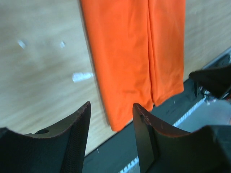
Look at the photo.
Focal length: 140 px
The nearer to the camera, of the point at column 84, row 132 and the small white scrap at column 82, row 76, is the point at column 84, row 132.
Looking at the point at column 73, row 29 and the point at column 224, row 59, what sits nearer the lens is the point at column 73, row 29.
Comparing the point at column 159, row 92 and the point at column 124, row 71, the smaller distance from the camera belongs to the point at column 124, row 71.
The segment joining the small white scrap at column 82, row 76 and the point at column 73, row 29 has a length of 67 mm.
